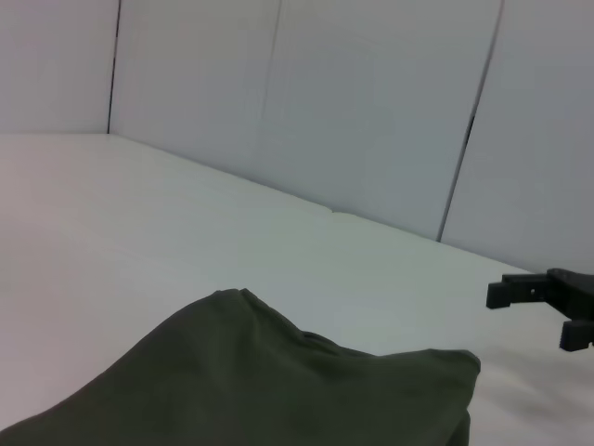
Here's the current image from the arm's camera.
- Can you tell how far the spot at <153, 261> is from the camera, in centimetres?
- ~59.4 cm
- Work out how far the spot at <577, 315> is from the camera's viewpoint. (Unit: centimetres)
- ~46.2 cm
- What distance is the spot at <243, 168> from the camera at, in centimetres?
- ~109.1 cm
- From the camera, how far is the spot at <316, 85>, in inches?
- ~38.8 in
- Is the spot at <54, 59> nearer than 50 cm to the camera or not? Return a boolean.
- false
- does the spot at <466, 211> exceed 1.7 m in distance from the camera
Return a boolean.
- false
